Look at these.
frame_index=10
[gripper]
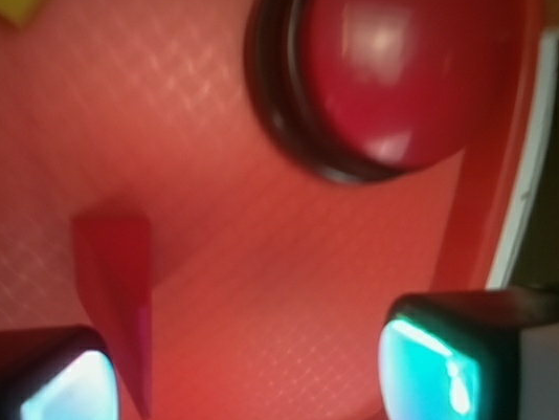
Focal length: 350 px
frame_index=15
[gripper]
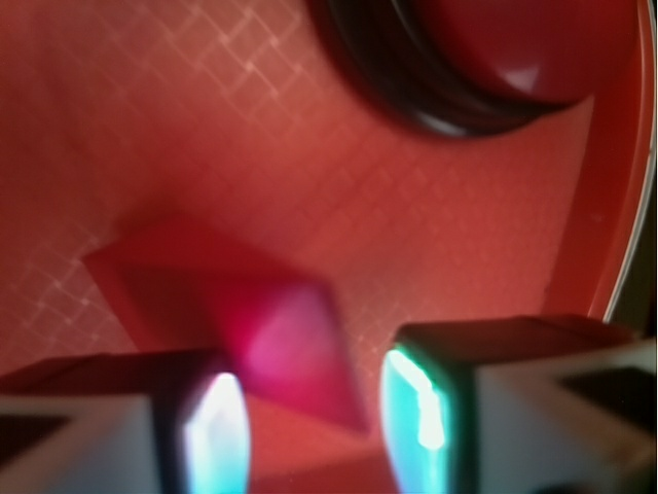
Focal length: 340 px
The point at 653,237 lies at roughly 5.1 inches from the camera.
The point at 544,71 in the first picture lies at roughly 5.9 inches from the camera.
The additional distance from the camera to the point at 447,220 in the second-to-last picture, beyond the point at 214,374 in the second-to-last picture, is 0.8 inches.
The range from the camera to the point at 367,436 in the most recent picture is 4.9 inches.
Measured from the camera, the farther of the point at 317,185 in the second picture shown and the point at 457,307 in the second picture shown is the point at 457,307 in the second picture shown.
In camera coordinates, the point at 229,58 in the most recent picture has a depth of 2.8 inches.
